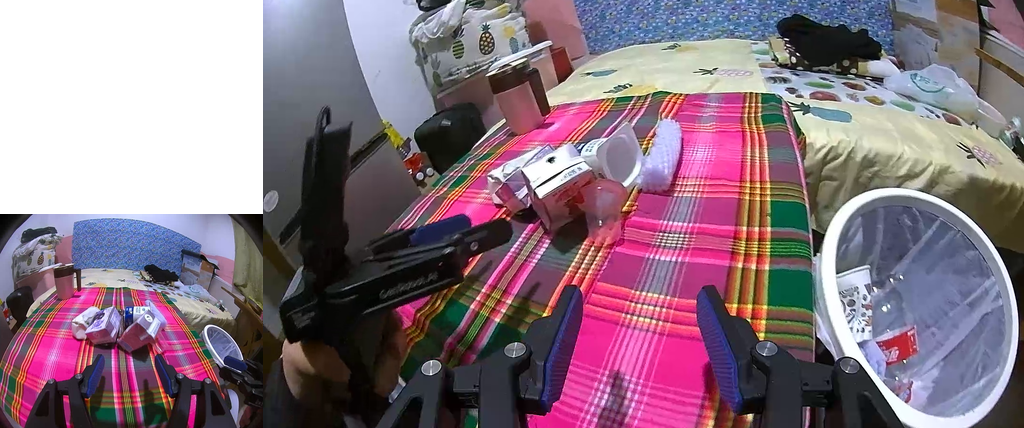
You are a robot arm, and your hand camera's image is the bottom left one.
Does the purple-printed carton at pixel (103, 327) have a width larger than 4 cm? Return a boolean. true
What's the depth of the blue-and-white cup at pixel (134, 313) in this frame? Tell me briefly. Somewhere near 22.1 cm.
